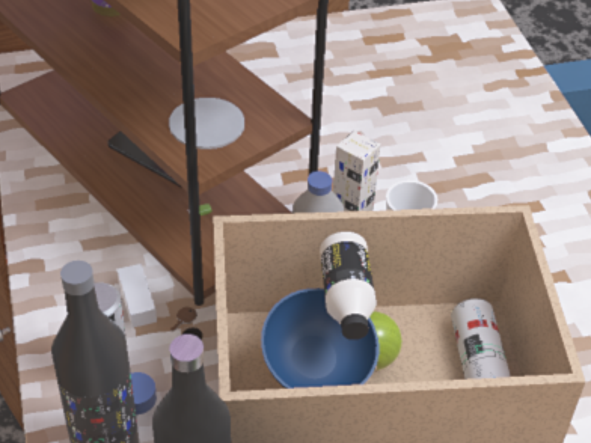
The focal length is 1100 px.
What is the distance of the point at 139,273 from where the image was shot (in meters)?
1.414

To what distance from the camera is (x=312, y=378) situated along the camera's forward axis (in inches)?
50.47

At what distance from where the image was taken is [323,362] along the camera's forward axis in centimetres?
129.4

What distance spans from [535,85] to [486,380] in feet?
2.465

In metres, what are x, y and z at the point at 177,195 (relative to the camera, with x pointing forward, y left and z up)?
(1.531, 0.165, 0.037)

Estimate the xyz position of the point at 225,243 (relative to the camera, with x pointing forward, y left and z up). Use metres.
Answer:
(1.308, 0.083, -0.026)

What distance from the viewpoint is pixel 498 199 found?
1.566 meters

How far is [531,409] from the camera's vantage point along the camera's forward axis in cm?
116.6

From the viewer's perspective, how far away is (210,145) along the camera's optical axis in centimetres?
131.7

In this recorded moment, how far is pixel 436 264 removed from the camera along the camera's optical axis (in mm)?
1366

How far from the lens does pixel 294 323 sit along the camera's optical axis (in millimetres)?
1304

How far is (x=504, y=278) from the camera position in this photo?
1.396m

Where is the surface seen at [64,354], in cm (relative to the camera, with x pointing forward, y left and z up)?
(110.4, 23.1, -13.3)

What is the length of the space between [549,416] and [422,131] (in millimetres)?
601
